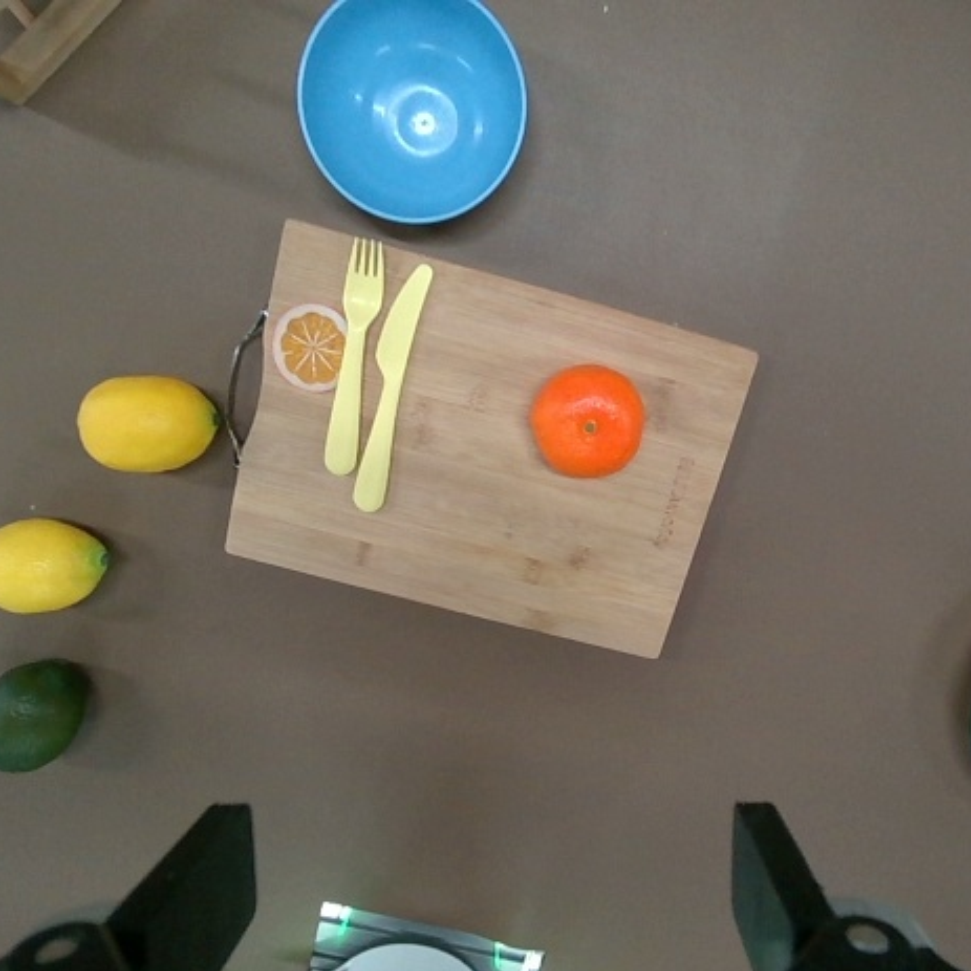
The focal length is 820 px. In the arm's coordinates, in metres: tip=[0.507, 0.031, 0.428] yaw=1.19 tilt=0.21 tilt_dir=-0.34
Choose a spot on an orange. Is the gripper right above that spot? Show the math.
Orange: pixel (590, 407)
Where the gripper would land: (526, 426)
Offset right in the image ≈ 0.042 m
Offset up in the image ≈ 0.022 m
Image right, in the arm's axes = (cos(yaw), sin(yaw)) = (cos(1.19), sin(1.19)) = (0.372, 0.928)
Image up, in the arm's axes = (-sin(yaw), cos(yaw)) = (-0.928, 0.372)
Move = offset right * image right + offset up * image up = 0.042 * (0.372, 0.928) + 0.022 * (-0.928, 0.372) = (-0.005, 0.047) m
Target = tip + move = (0.507, 0.031) + (-0.005, 0.047) = (0.502, 0.078) m
Distance to move = sqrt((-0.005)^2 + 0.047^2) = 0.047 m
Lined up (within 0.02 m)? 0.047 >= 0.02, so no
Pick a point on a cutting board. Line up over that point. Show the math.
Cutting board: pixel (487, 535)
Where the gripper would land: (526, 426)
Offset right in the image ≈ -0.030 m
Offset up in the image ≈ -0.079 m
Image right, in the arm's axes = (cos(yaw), sin(yaw)) = (cos(1.19), sin(1.19)) = (0.372, 0.928)
Image up, in the arm's axes = (-sin(yaw), cos(yaw)) = (-0.928, 0.372)
Move = offset right * image right + offset up * image up = -0.030 * (0.372, 0.928) + (-0.079) * (-0.928, 0.372) = (0.062, -0.057) m
Target = tip + move = (0.507, 0.031) + (0.062, -0.057) = (0.569, -0.026) m
Distance to move = sqrt(0.062^2 + (-0.057)^2) = 0.084 m
Already lined up (within 0.02 m)? 0.084 >= 0.02, so no
